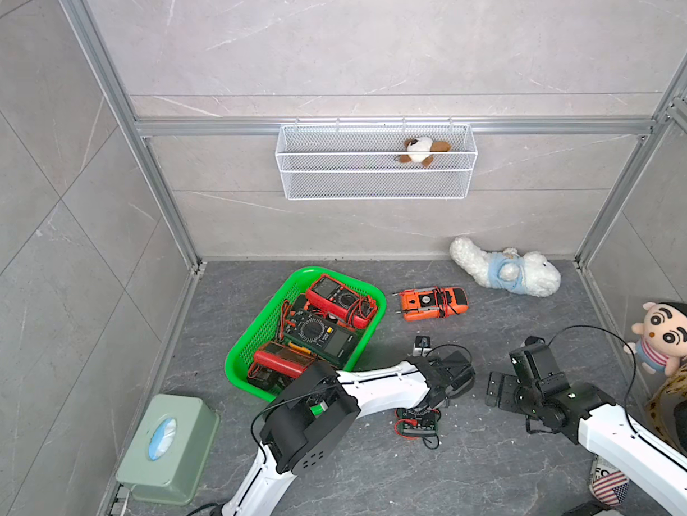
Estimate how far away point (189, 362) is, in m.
1.015
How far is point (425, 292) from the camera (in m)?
1.089
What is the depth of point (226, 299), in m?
1.138
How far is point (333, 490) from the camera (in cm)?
82.3
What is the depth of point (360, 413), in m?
0.526
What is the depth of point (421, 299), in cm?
108.6
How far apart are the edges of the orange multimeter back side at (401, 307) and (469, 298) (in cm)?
18.4
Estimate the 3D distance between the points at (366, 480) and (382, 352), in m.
0.314
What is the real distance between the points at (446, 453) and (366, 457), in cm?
17.1
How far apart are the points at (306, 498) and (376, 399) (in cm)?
37.7
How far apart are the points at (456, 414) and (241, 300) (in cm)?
64.2
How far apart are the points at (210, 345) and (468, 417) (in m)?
0.657
